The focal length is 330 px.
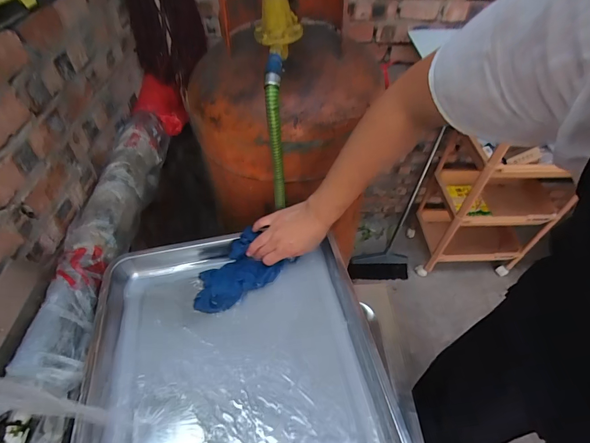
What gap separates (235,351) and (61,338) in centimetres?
24.3

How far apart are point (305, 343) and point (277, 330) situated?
0.159 ft

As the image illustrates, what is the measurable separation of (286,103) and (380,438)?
495 millimetres

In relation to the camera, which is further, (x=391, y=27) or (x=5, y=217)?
(x=391, y=27)

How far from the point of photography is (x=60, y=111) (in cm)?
61.0

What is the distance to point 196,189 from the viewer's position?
1.407 metres

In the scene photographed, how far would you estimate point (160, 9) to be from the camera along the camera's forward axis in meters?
0.854

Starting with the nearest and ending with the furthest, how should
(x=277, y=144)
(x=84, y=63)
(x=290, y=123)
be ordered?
1. (x=277, y=144)
2. (x=290, y=123)
3. (x=84, y=63)

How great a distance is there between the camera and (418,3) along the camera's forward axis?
914 mm

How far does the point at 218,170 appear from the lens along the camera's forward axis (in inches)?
25.76

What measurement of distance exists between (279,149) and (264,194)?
7.34 inches

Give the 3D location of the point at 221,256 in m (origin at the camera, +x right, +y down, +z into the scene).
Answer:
(-0.133, 0.063, 0.599)

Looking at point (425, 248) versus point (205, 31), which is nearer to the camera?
point (205, 31)

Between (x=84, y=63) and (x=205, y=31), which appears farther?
(x=205, y=31)

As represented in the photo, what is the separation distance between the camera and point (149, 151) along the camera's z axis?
78.8 centimetres

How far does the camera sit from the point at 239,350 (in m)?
0.503

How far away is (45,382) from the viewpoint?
43.4cm

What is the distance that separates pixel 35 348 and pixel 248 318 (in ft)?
0.945

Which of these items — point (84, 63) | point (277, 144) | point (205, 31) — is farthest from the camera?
point (205, 31)

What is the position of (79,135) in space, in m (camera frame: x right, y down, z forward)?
(-0.431, -0.173, 0.658)

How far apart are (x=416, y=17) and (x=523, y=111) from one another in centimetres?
87.3

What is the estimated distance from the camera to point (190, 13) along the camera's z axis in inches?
35.39

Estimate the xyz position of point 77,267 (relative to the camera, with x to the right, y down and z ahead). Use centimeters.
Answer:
(-35.2, 7.4, 53.9)
